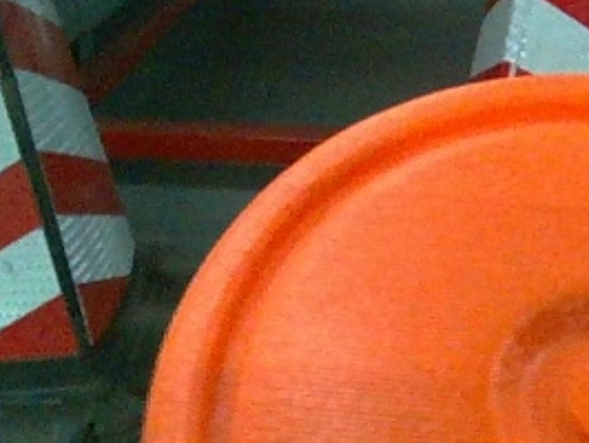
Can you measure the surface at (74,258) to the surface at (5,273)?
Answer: ~5.8 cm.
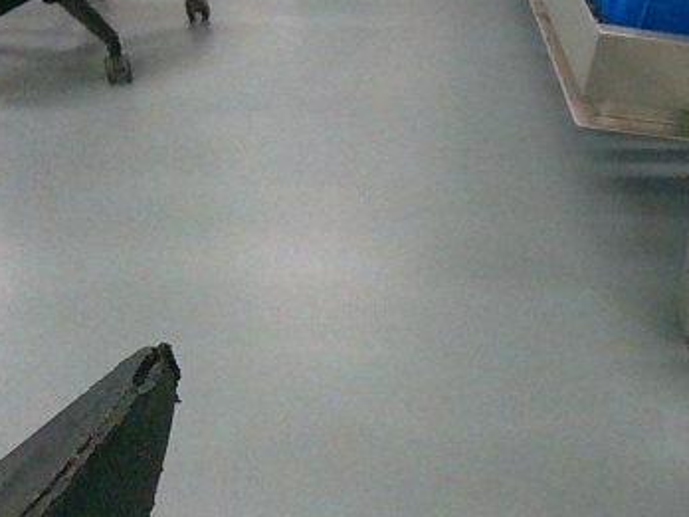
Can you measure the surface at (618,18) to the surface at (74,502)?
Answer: ~82.0 cm.
